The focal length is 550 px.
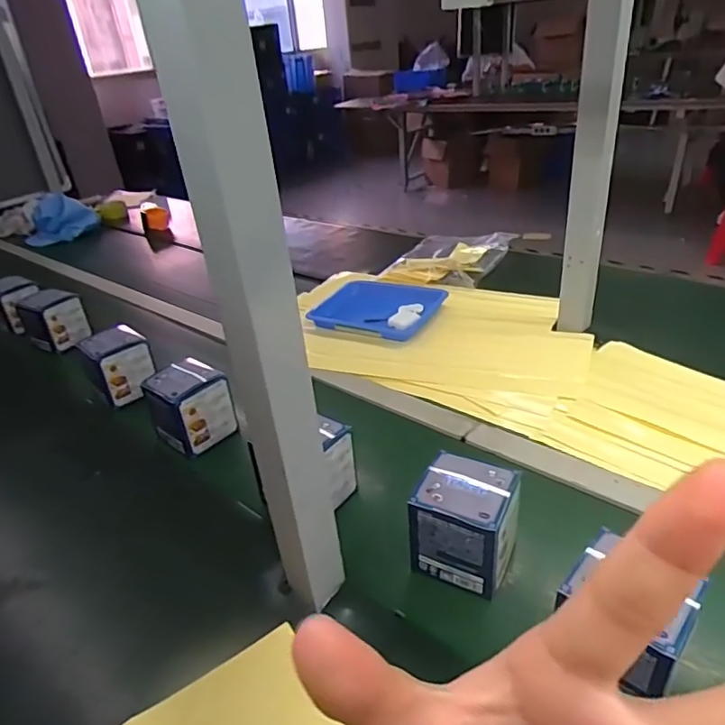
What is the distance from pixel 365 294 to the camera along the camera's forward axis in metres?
1.068

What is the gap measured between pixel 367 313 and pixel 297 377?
2.086ft

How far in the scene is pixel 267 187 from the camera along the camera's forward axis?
323mm

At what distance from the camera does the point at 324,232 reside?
5.010ft

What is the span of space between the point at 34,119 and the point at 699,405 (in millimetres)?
2563

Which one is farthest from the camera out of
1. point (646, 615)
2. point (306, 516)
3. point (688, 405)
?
point (688, 405)

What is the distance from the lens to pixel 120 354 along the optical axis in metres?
0.825

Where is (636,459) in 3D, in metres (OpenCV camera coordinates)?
(0.325, 0.115, 0.650)

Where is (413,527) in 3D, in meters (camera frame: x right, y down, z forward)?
(0.046, 0.149, 0.496)

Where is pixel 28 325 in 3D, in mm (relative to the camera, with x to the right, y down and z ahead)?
(-713, -78, 1168)

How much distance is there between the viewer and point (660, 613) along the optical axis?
0.354ft

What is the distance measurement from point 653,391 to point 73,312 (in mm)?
1049

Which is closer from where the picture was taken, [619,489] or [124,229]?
[619,489]

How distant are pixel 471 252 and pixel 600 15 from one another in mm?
588

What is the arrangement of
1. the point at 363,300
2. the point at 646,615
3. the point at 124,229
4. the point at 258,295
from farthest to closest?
1. the point at 124,229
2. the point at 363,300
3. the point at 258,295
4. the point at 646,615

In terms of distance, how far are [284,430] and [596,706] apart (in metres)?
0.303

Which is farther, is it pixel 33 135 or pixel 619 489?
pixel 33 135

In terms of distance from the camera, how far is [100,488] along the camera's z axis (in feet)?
2.693

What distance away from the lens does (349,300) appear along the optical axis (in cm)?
106.5

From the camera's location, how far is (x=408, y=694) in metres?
0.133

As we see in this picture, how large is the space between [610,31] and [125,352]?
779 mm

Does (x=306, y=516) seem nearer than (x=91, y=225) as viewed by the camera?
Yes

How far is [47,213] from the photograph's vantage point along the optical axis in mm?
1985
